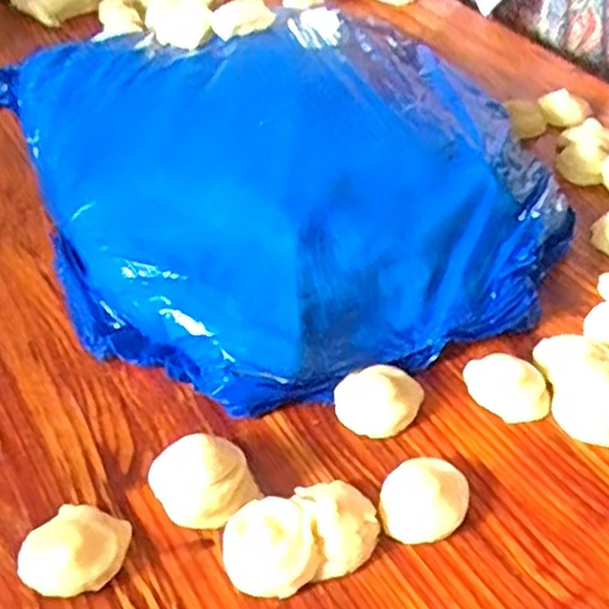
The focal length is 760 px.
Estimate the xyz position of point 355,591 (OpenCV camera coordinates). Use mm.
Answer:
(43, 240, 630)

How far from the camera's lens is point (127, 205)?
2.938 feet

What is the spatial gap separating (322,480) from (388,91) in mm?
563

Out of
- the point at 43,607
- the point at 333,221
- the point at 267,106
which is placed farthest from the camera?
the point at 267,106

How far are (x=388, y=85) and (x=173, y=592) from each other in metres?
0.719

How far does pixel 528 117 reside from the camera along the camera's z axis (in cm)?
115.4

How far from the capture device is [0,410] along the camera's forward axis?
77.9cm

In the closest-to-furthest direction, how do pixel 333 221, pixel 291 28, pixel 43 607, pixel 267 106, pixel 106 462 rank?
pixel 43 607, pixel 106 462, pixel 333 221, pixel 267 106, pixel 291 28

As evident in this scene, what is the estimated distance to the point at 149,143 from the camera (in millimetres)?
943

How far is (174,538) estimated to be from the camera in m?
0.665

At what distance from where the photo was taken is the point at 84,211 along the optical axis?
915mm

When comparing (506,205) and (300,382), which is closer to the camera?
(300,382)

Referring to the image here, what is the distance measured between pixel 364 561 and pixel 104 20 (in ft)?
3.882

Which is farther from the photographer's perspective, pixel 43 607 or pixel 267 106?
pixel 267 106

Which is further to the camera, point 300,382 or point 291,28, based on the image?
point 291,28

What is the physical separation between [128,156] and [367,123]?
302mm

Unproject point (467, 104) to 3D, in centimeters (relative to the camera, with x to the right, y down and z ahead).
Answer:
(21.9, -26.9, 101.3)

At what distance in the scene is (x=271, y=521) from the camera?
2.124 feet

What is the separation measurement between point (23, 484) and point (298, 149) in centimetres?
46.9

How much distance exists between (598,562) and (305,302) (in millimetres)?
362

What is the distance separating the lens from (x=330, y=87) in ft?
3.306

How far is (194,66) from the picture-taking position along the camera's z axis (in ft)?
3.426

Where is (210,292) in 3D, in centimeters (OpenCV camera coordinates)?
(-9.7, -1.2, 78.6)
